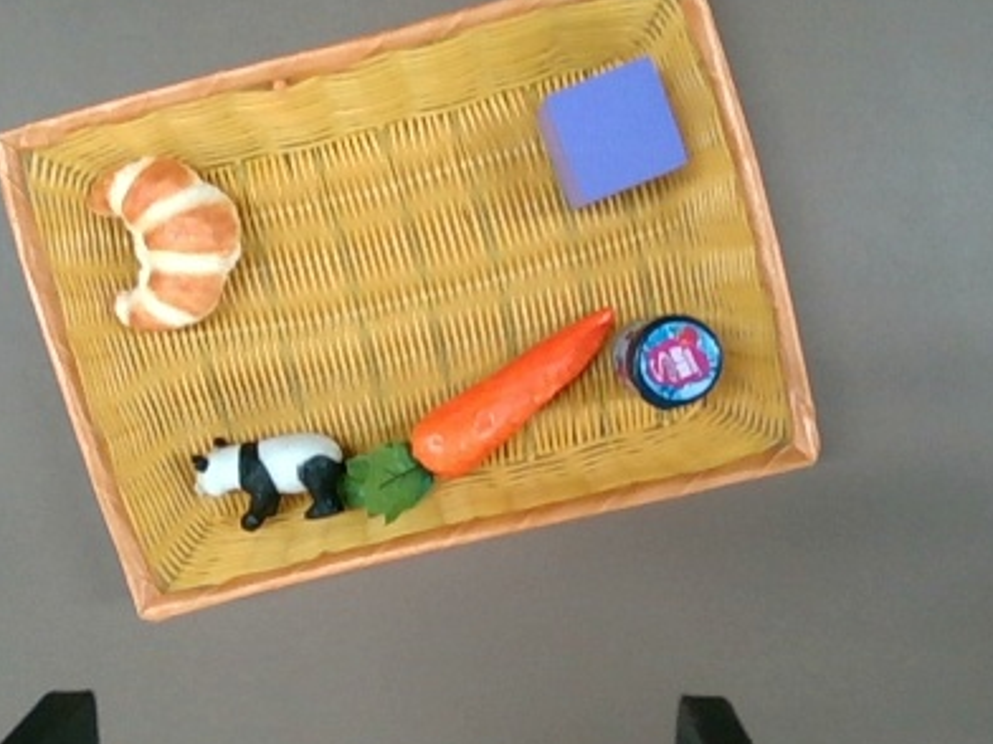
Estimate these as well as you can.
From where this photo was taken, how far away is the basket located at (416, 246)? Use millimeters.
Roughly 595 mm.
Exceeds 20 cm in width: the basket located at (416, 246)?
Yes.
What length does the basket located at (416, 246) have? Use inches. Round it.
Roughly 16 in.
